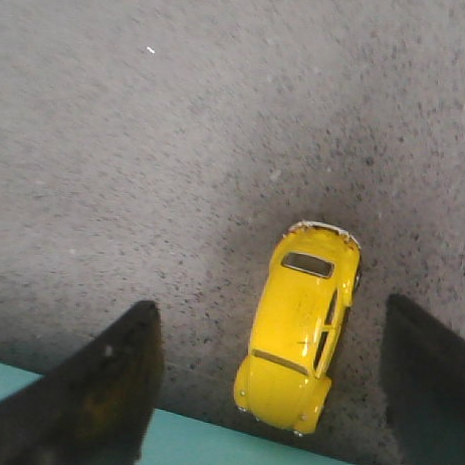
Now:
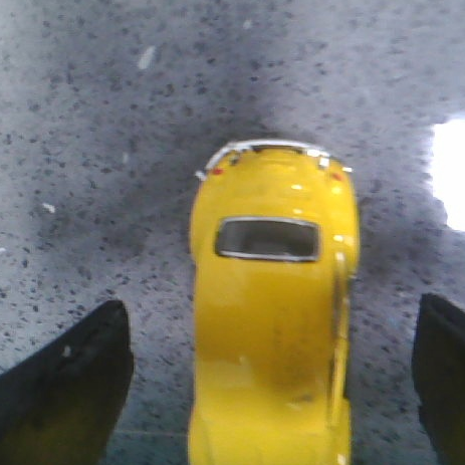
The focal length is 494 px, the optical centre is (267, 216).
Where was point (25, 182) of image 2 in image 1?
[196, 220]
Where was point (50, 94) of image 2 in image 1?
[224, 182]
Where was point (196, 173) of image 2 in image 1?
[282, 234]
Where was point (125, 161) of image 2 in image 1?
[249, 221]
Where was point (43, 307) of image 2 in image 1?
[182, 288]
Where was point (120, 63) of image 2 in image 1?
[261, 174]
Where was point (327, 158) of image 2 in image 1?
[348, 237]
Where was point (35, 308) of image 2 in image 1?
[177, 288]
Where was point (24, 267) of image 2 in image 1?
[180, 264]
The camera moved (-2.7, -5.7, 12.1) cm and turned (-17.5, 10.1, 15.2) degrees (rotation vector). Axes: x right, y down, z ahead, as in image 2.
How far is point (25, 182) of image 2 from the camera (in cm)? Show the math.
In image 1: (196, 220)
Lens distortion: small
Corrected for the turn = (196, 220) rotated by (17.5, -10.1, -15.2) degrees = (82, 96)
Shift in y = 96 − 182 = -86 px
Pixels from centre = 96 − 216 = -120 px
Depth = (focal length × move down − pixels from centre × move ahead) / shift = (494 × (-5.7) − (-120) × 12.1) / (-86) = (-2815.8 − (-1452)) / (-86) = -1363.8 / (-86) = 15.9 cm
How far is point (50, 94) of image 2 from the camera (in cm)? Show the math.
In image 1: (224, 182)
Lens distortion: small
Corrected for the turn = (224, 182) rotated by (17.5, -10.1, -15.2) degrees = (98, 46)
Shift in x = 98 − 50 = 48 px
Pixels from centre = 98 − 267 = -169 px
Depth = (focal length × move right − pixels from centre × move ahead) / shift = (494 × (-2.7) − (-169) × 12.1) / 48 = (-1333.8 − (-2044.9)) / 48 = 711.1 / 48 = 14.8 cm
